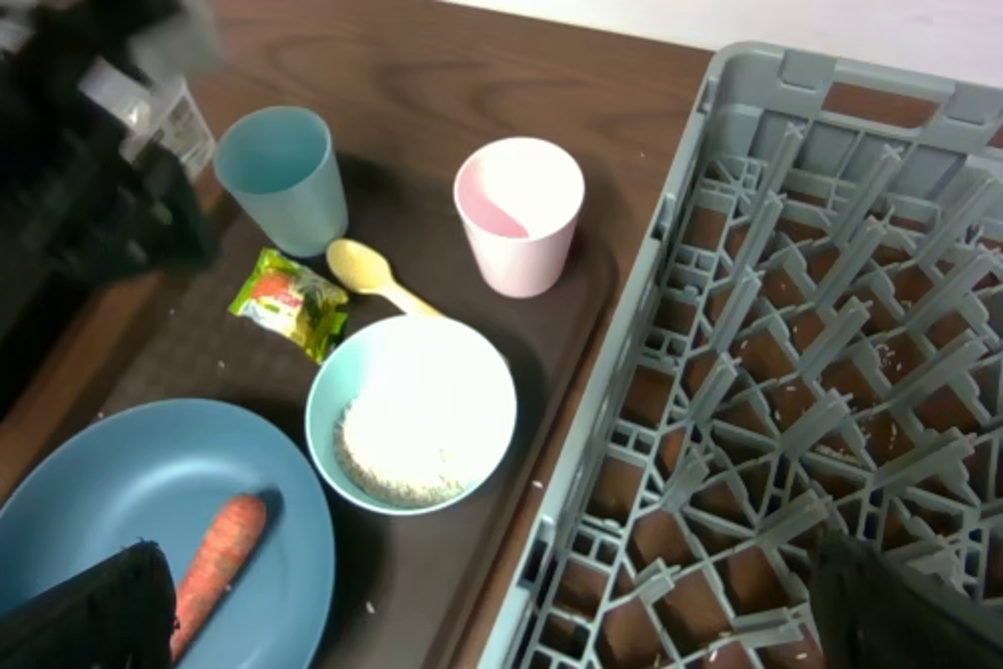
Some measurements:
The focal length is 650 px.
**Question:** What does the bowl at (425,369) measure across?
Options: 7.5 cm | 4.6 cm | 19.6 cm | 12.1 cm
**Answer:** 12.1 cm

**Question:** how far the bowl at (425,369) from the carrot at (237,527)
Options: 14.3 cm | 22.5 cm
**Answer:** 14.3 cm

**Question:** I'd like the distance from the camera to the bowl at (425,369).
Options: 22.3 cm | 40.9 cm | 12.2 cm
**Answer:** 40.9 cm

